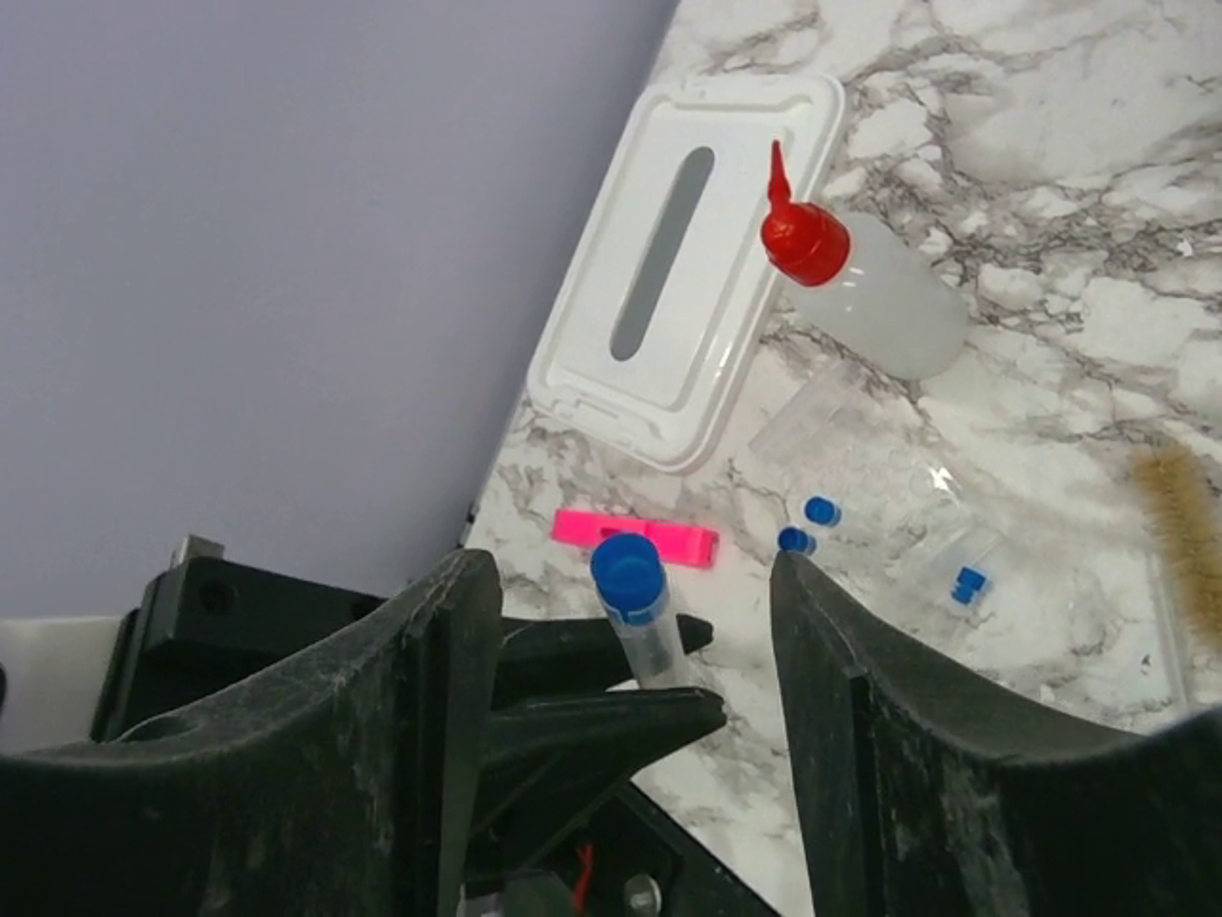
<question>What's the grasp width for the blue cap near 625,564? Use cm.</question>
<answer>For the blue cap near 625,564, the width is 1.3 cm.</answer>
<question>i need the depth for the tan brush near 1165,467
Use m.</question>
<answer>The tan brush near 1165,467 appears at a camera distance of 0.375 m.</answer>
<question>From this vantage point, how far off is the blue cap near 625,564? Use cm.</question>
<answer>Looking through the camera, the blue cap near 625,564 is about 15.4 cm away.</answer>
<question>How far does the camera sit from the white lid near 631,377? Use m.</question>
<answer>The estimated depth of the white lid near 631,377 from the camera is 0.612 m.</answer>
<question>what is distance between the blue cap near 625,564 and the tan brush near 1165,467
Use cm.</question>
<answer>In the real scene, the blue cap near 625,564 and the tan brush near 1165,467 are separated by 32.4 cm, point to point.</answer>
